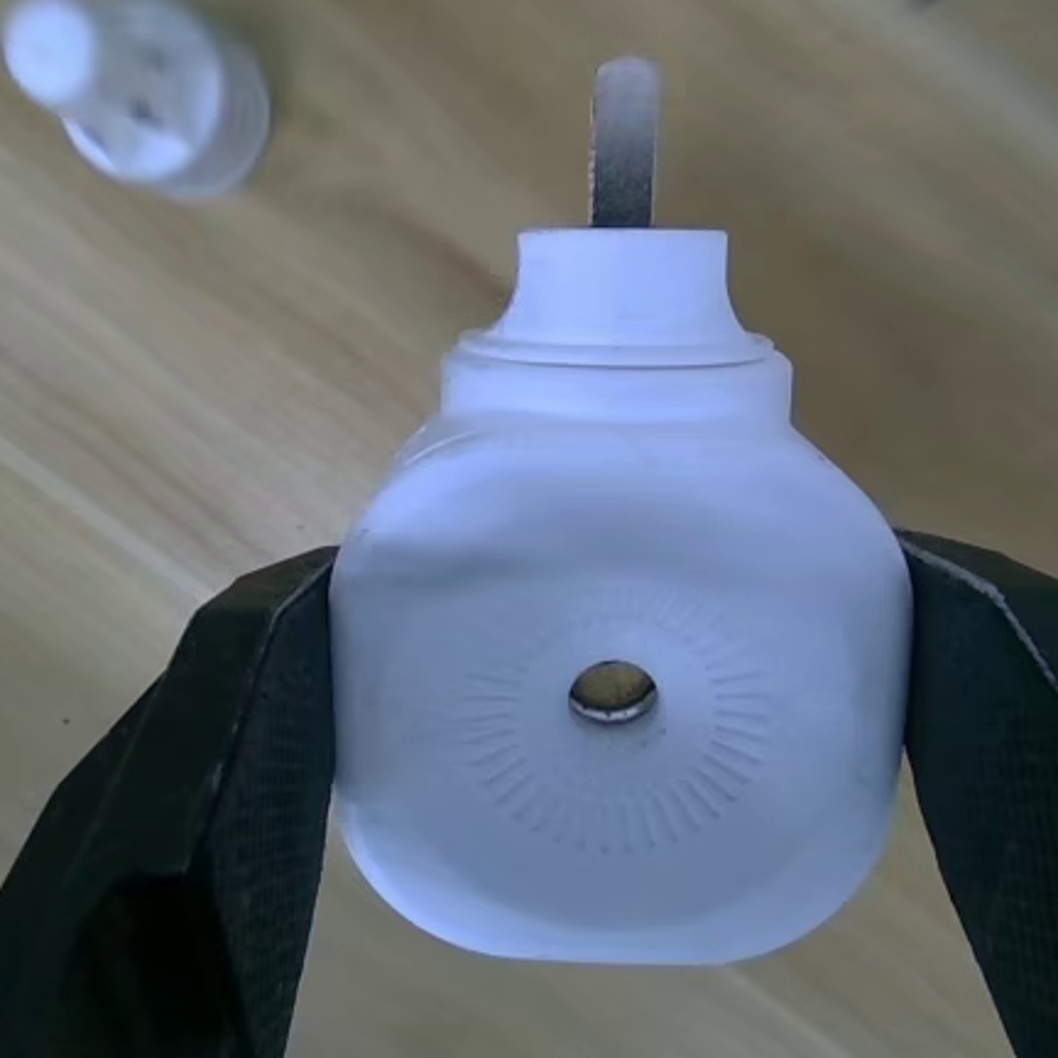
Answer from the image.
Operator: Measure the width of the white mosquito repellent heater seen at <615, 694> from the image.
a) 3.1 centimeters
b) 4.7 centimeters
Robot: b
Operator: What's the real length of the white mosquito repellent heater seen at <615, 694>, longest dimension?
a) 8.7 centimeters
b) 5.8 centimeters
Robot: a
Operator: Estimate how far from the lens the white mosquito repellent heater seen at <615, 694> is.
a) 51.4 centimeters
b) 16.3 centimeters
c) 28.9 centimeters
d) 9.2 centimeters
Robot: d
